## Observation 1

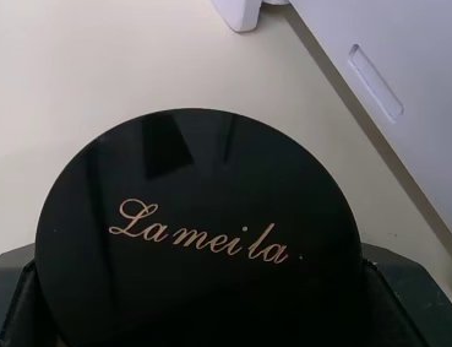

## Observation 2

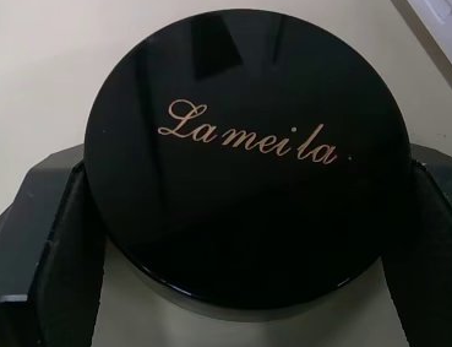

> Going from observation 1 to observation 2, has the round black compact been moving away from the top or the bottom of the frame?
the bottom
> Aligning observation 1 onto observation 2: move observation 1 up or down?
up
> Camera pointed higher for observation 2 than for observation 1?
no
